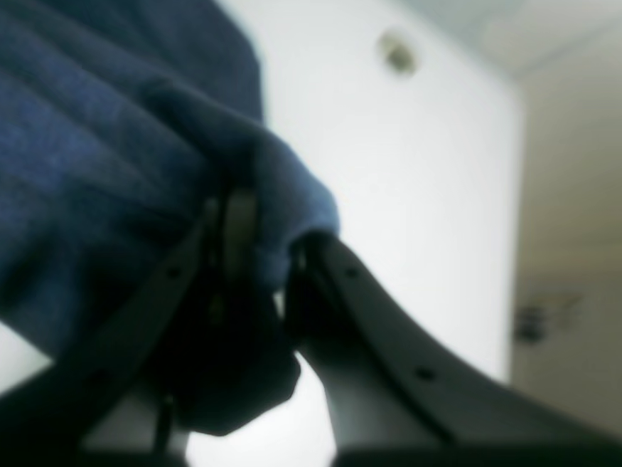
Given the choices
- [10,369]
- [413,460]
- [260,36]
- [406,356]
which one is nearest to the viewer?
[413,460]

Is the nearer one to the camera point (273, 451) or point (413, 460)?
point (413, 460)

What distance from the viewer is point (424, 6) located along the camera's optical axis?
57.2cm

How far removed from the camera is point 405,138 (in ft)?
1.572

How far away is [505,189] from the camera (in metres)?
0.550

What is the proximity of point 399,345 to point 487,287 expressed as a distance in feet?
1.580

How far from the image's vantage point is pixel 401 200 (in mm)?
458

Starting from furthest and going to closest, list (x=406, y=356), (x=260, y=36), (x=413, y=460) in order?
(x=260, y=36)
(x=406, y=356)
(x=413, y=460)

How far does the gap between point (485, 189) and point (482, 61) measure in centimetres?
19.4

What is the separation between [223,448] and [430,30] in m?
0.549

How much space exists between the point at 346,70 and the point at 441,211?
199 mm

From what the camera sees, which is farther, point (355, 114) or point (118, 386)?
point (355, 114)

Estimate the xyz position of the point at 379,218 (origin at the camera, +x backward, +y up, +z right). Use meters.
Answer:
(-0.437, 0.017, 0.072)

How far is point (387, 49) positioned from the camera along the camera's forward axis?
493 mm

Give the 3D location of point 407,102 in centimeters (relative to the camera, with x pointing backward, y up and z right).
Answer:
(-49.2, 15.9, 11.5)

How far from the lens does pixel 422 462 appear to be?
39mm

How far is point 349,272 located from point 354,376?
22 mm

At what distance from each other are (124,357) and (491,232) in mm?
531

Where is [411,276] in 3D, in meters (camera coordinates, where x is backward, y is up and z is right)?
(-0.445, -0.047, 0.109)

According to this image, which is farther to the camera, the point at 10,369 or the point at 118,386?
the point at 10,369

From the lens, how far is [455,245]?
0.488m

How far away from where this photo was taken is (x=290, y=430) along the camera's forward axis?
34.0 cm

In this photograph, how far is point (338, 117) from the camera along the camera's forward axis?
0.437m
